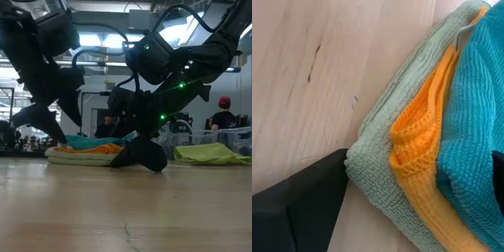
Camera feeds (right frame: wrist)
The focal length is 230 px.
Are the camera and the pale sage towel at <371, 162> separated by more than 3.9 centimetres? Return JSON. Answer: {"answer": true}
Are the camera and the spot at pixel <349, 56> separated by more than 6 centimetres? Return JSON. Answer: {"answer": true}
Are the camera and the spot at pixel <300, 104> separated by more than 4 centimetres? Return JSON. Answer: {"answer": true}
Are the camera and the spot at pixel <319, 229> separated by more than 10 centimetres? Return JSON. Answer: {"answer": false}
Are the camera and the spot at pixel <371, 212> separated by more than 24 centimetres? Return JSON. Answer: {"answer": false}
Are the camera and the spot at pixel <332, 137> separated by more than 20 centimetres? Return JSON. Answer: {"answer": false}
